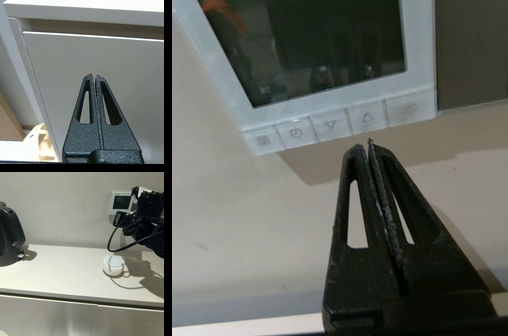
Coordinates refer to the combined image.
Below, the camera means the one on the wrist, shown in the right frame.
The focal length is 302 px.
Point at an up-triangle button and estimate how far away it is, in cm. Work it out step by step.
Location: (367, 118)
Edges: (350, 121), (385, 113)
Size in pixels = sqrt((385 - 350)**2 + (121 - 113)**2) = 36 px
Physical size ~ 1.5 cm
Distance = focal length * physical size / size in pixels = 302 * 1.5 / 36 = 12.6 cm
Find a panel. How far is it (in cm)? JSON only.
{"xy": [418, 47], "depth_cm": 10.6}
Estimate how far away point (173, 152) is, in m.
0.162
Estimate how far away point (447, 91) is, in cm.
12.0
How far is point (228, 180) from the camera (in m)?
0.177
